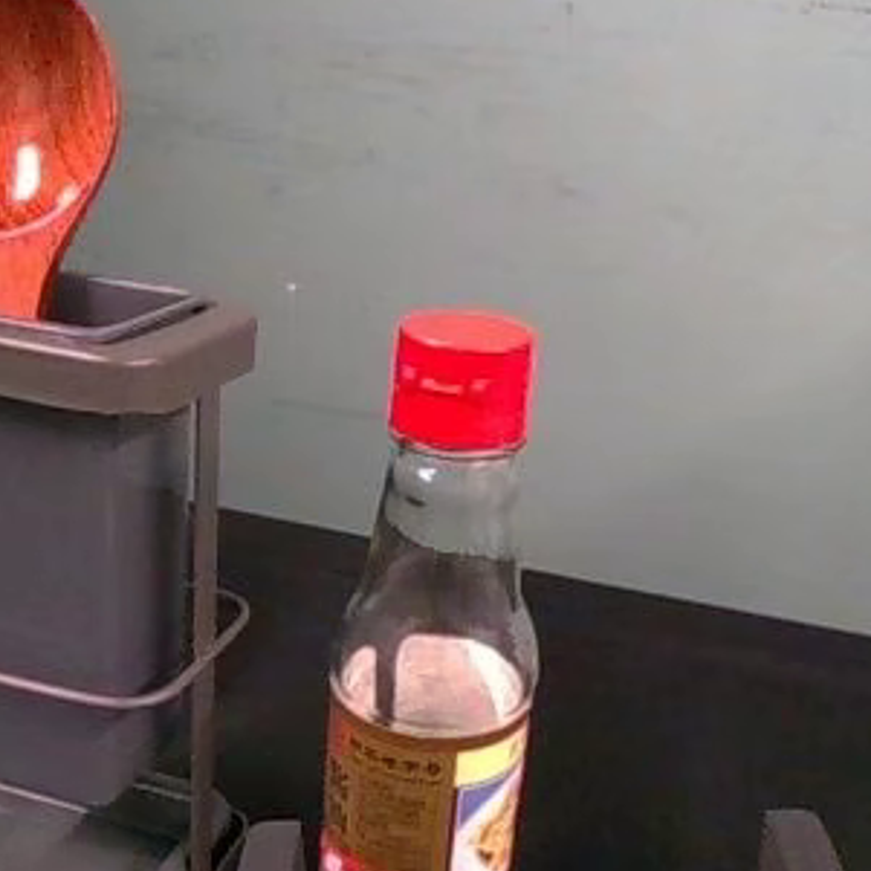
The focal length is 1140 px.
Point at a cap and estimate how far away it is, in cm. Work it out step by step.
Location: (464, 377)
Edges: (455, 455), (467, 311)
Size in the image = √((467 − 455)² + (455 − 311)²) = 144 px
True size ≈ 3.1 cm
Distance = focal length × true size / size in the image = 1140 × 3.1 / 144 = 24.5 cm
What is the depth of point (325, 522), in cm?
91.3
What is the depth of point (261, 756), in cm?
38.7
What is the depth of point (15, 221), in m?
0.279
